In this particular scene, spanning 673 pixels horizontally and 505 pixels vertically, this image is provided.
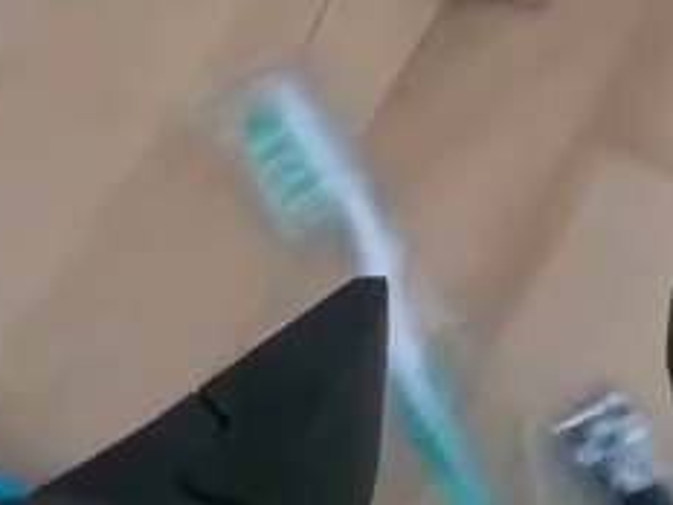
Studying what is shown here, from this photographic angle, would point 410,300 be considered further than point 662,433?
Yes

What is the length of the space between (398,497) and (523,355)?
3.6cm

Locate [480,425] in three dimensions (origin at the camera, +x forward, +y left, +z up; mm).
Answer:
(187, -29, -34)

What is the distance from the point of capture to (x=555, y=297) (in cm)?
19.1

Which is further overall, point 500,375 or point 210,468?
point 500,375

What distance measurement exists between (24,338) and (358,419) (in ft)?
0.48

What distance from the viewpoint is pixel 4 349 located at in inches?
8.62

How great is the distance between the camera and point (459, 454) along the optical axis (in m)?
0.18

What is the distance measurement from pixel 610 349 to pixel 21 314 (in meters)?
0.13

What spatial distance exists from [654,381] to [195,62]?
0.13 meters

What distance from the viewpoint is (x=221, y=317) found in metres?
0.21

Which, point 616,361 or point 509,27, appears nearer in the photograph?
point 616,361

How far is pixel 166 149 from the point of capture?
227 millimetres

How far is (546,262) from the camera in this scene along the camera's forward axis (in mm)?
194

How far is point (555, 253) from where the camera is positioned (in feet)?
0.64

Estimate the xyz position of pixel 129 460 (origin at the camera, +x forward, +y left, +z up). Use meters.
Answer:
(0.068, 0.014, -0.014)

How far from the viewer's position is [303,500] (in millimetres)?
73

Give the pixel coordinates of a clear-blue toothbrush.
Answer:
(416, 381)
